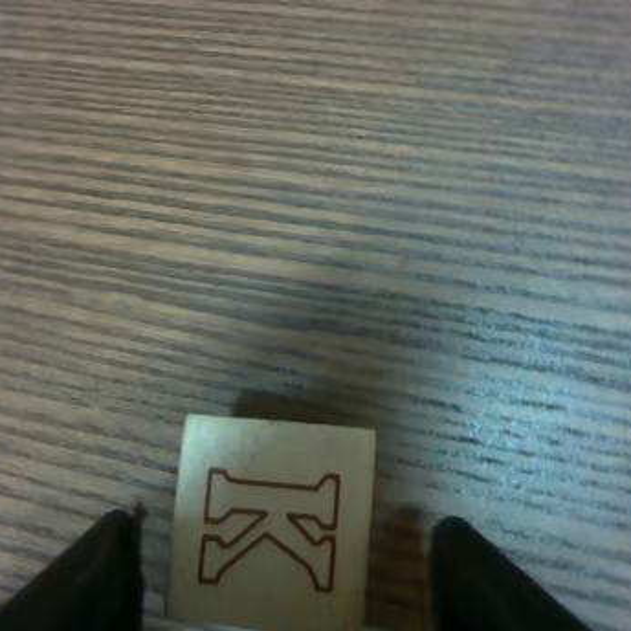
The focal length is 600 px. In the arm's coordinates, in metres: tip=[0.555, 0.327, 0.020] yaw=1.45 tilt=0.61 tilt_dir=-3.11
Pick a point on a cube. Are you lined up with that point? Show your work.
Cube: pixel (272, 525)
Going straight down, the gripper lands at: (299, 546)
Gap right in the image ≈ -0.004 m
Gap up in the image ≈ 0.002 m
Image right, in the arm's axes = (cos(yaw), sin(yaw)) = (cos(1.45), sin(1.45)) = (0.121, 0.993)
Image up, in the arm's axes = (-sin(yaw), cos(yaw)) = (-0.993, 0.121)
Move = gap right × image right + gap up × image up = -0.004 × (0.121, 0.993) + 0.002 × (-0.993, 0.121) = (-0.002, -0.004) m
Goal = tip + move = (0.555, 0.327) + (-0.002, -0.004) = (0.553, 0.323) m
Distance to move = √((-0.002)² + (-0.004)²) = 0.004 m
Lined up (within 0.02 m)? 0.004 < 0.02, so yes
